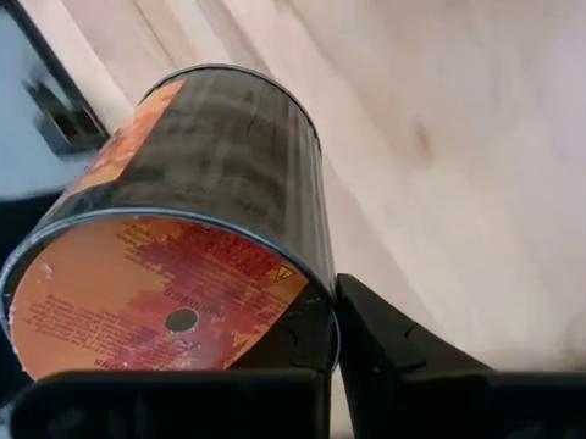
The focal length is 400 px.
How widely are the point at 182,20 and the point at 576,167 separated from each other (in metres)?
0.35

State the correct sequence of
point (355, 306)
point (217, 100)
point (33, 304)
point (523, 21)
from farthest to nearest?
point (523, 21) → point (217, 100) → point (33, 304) → point (355, 306)

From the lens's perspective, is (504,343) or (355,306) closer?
(355,306)

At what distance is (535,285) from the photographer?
31.2 cm

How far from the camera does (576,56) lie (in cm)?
26.4

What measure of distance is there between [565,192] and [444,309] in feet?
0.44

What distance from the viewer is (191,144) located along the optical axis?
104 millimetres

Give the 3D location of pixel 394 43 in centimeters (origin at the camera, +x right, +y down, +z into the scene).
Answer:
(7.9, -13.7, 30.4)

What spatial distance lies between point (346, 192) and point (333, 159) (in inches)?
1.23

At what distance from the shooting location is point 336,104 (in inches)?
13.15

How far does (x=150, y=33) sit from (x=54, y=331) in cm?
35.8

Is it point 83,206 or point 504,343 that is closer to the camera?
point 83,206

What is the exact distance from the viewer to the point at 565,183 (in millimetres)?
286

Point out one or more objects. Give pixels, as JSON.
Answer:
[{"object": "can", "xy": [173, 268]}]

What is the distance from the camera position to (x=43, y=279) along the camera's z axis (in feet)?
0.33

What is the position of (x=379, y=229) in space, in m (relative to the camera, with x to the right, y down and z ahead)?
(0.076, 0.009, 0.349)

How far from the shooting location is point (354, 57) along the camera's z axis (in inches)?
12.55

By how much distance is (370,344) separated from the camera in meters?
0.07
